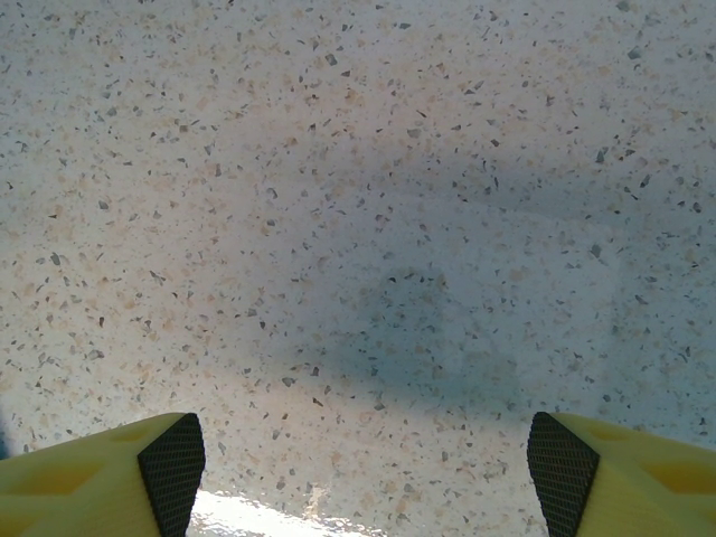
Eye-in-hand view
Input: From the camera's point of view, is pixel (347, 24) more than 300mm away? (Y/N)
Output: N
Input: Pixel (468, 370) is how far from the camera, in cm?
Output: 14.4
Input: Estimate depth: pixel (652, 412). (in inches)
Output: 5.4
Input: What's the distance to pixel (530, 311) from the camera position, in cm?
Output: 14.3
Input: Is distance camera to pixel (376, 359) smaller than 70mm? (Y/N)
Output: N
